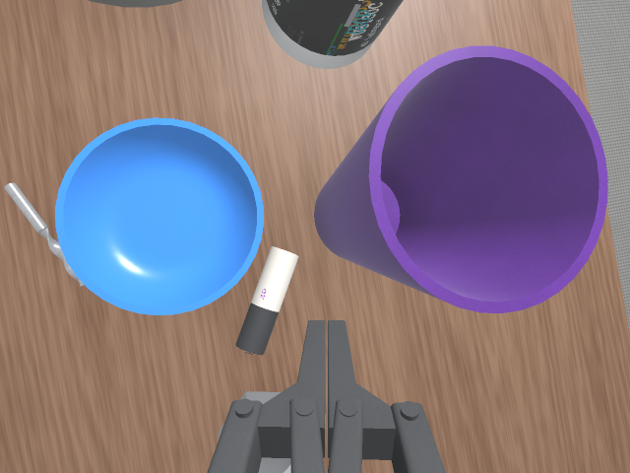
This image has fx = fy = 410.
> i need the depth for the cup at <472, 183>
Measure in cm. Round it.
16
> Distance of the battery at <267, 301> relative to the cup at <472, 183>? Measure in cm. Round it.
10
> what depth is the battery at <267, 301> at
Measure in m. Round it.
0.19
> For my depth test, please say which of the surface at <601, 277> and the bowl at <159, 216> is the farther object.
surface at <601, 277>
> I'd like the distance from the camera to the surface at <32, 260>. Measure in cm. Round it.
18
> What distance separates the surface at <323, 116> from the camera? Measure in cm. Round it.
22
